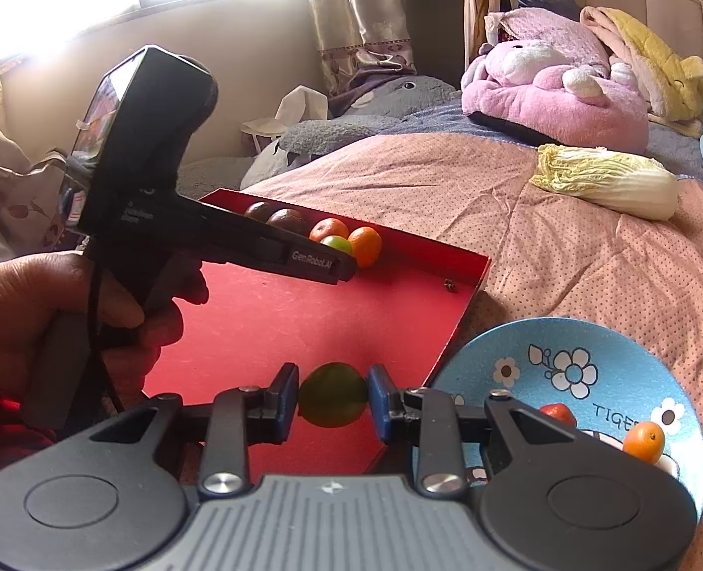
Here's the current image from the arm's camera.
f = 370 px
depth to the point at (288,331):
284mm
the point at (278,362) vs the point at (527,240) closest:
the point at (278,362)
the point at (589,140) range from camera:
443mm
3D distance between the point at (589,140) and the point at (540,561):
584mm
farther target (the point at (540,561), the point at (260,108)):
the point at (260,108)
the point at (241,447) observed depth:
67mm
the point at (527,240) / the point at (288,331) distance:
254mm
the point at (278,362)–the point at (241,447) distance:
197mm
